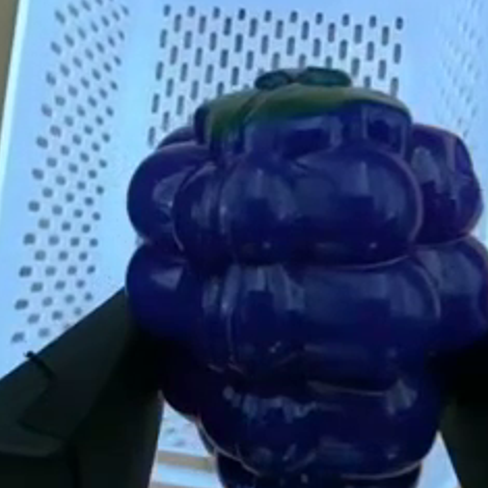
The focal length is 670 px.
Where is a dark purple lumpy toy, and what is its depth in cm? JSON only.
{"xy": [310, 268], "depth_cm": 7.9}
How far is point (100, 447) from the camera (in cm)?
6.5
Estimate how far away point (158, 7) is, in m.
0.285
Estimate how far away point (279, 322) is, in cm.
7.8
